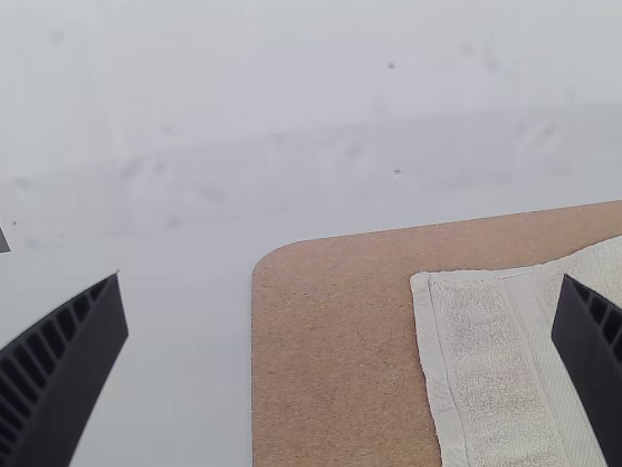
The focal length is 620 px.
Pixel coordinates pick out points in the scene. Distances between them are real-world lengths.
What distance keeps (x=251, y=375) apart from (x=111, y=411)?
0.305 ft

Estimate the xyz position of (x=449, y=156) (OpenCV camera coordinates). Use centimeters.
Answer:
(17.9, -10.0, 78.2)

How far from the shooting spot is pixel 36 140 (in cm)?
74.2

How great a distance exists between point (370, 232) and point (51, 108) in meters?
0.49

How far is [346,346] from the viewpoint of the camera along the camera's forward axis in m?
0.37

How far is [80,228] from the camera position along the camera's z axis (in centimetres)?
82.1

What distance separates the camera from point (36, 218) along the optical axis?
2.657ft

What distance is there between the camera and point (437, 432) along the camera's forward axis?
31.1 cm

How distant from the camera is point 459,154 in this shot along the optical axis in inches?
30.72

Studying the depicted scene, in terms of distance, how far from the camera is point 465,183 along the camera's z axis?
80.6cm

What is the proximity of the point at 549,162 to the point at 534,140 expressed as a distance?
4.5 centimetres

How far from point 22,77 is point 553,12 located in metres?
0.68

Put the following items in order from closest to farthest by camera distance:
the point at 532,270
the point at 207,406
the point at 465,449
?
the point at 465,449 → the point at 207,406 → the point at 532,270

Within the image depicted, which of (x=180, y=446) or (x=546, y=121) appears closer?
(x=180, y=446)

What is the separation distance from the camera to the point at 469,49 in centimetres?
70.0

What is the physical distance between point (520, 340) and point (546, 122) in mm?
493

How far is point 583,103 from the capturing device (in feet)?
2.43

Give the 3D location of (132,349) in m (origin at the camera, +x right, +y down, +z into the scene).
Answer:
(-0.120, 0.077, 0.389)

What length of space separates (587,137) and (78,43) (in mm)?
685

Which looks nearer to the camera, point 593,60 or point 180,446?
point 180,446

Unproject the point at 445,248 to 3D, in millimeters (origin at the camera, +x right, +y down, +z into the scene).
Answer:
(95, 11, 433)

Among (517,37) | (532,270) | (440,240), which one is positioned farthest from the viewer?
(517,37)

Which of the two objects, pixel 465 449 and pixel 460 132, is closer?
pixel 465 449
